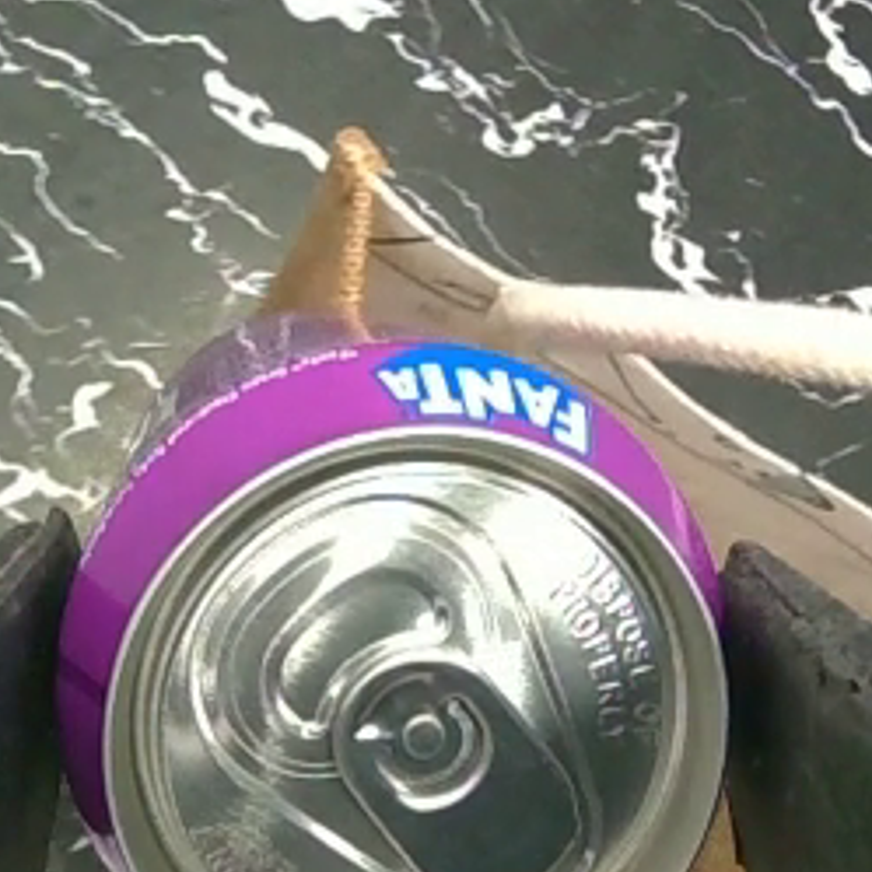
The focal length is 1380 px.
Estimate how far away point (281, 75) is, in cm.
44.7
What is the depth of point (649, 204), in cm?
46.9
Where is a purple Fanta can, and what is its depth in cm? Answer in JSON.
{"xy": [393, 684], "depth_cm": 11.5}
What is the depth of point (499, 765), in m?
0.12
